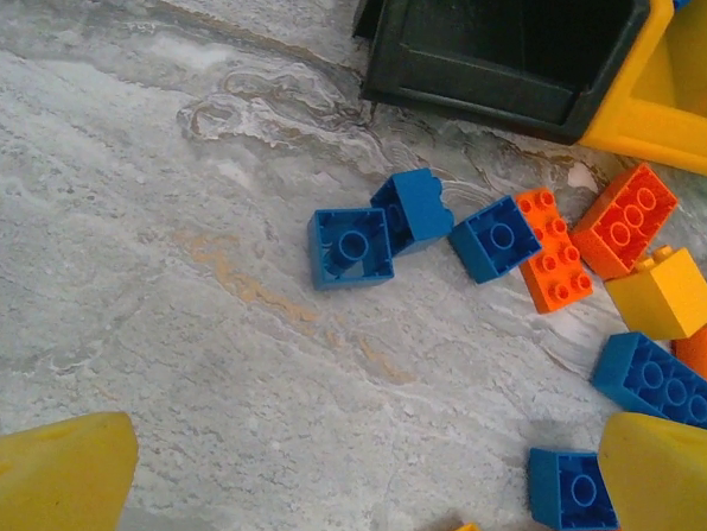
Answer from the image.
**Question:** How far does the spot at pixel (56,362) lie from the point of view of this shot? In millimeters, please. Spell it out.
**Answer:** one hundred seventy-eight millimetres

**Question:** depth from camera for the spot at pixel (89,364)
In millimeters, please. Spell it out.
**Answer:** one hundred eighty-one millimetres

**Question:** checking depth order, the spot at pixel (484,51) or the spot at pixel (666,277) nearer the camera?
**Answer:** the spot at pixel (666,277)

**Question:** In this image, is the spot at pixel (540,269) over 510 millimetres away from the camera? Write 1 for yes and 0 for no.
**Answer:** 0

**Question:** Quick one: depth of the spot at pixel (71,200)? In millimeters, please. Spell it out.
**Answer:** one hundred ninety-three millimetres

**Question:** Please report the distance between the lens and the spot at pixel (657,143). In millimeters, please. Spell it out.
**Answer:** two hundred forty-eight millimetres

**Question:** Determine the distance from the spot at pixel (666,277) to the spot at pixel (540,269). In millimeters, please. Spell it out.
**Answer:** sixty-four millimetres

